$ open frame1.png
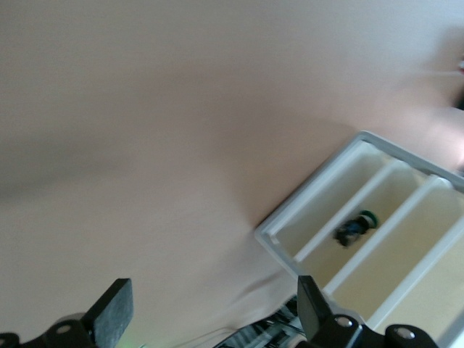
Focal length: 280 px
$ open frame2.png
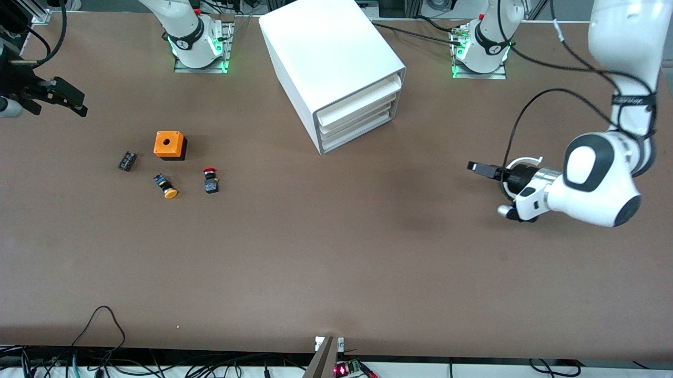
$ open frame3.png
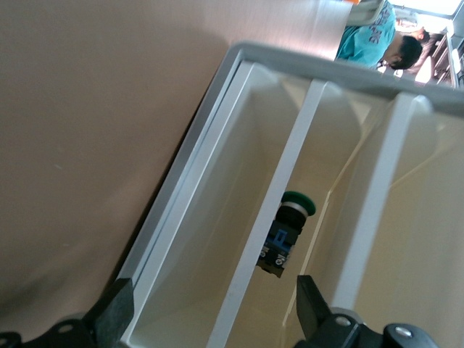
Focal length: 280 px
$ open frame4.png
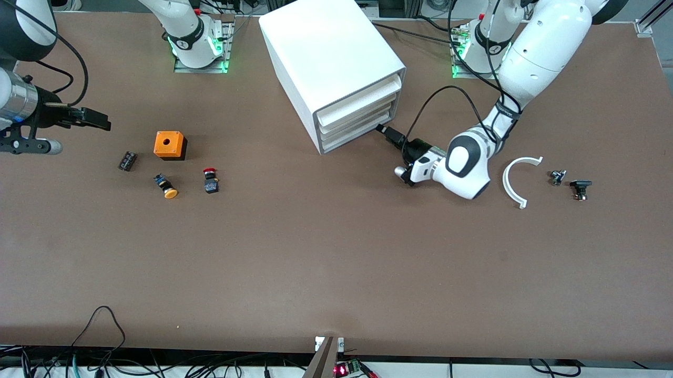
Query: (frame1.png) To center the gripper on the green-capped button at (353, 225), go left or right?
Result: That's right.
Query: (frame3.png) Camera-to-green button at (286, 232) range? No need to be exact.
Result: Somewhere near 0.27 m.
